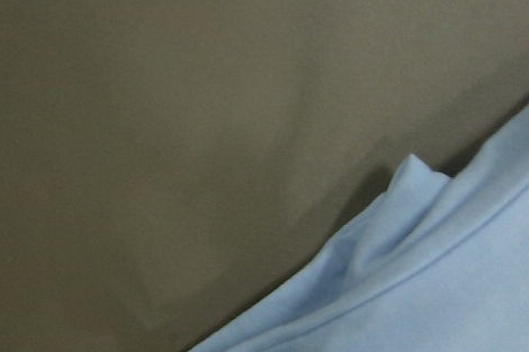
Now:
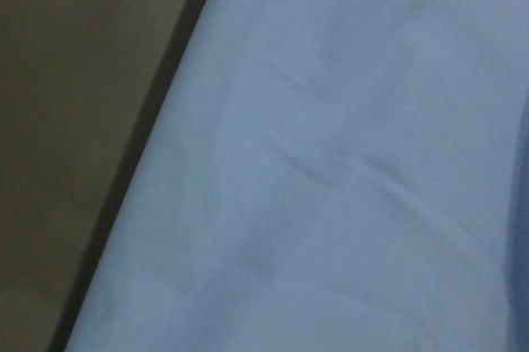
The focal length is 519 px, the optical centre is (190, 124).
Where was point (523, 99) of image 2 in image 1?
out of view
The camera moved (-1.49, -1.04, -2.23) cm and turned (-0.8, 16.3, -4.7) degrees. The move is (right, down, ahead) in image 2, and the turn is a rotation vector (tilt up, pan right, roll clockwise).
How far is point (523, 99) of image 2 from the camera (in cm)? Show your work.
Same point in image 1: out of view, so can't triangulate
Estimated depth ≈ 27.9 cm
